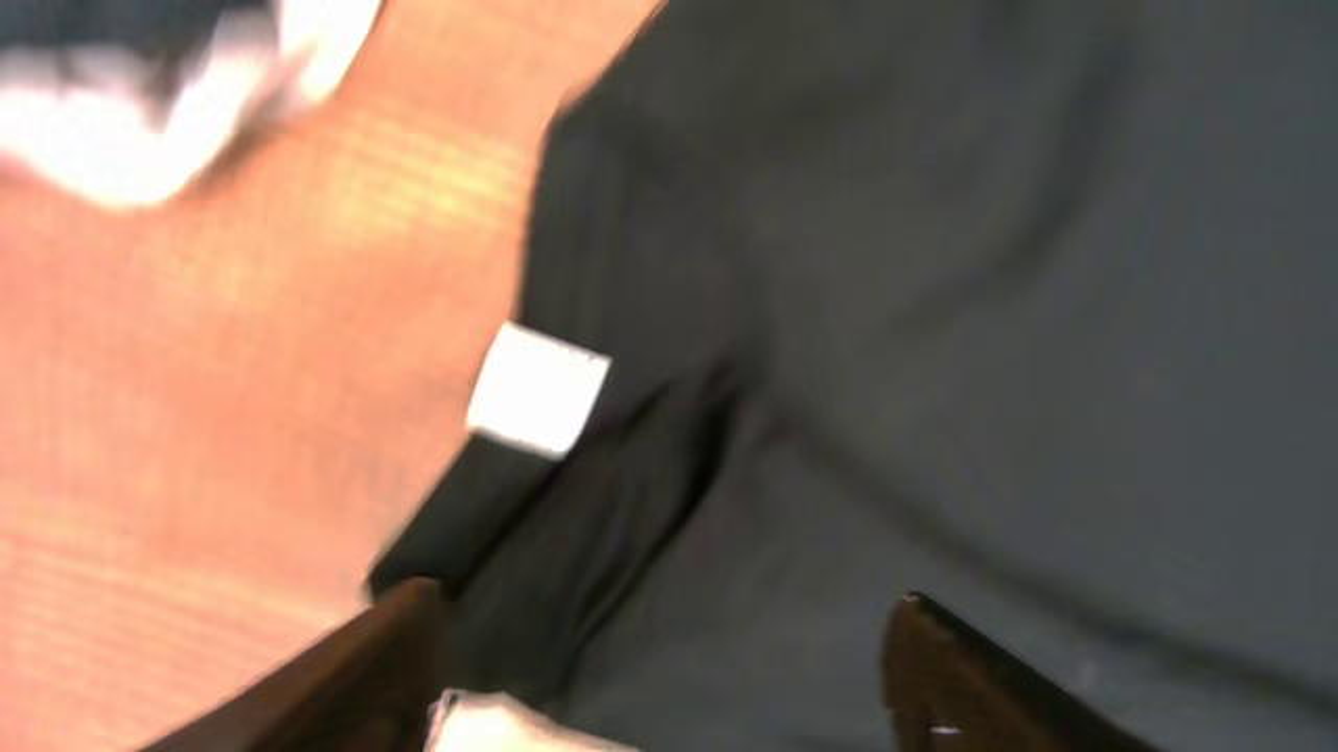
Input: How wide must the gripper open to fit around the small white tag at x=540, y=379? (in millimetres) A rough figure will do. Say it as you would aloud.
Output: Thirty-eight millimetres.
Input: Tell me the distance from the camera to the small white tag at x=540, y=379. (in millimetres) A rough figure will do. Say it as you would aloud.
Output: Two hundred twenty-six millimetres.
